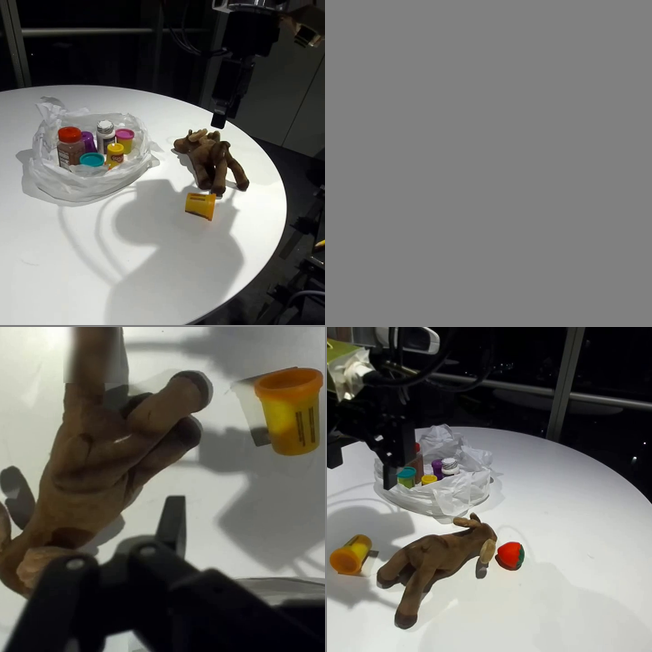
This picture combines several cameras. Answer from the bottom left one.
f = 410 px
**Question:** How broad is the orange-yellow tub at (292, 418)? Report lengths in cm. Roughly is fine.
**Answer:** 4 cm

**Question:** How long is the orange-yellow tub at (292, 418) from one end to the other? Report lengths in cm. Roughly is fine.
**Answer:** 7 cm

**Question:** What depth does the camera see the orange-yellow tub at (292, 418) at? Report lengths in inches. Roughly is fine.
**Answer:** 12 in

